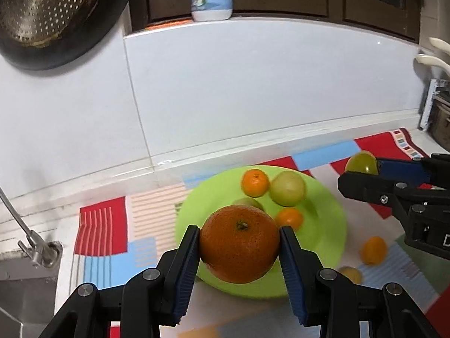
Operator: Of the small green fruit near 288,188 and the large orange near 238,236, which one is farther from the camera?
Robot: The small green fruit.
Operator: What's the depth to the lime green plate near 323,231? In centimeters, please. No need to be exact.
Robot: Around 27 centimeters.
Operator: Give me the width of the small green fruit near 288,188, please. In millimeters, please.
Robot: Around 50 millimeters.
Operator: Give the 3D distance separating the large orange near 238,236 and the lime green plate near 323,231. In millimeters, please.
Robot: Around 205 millimeters.
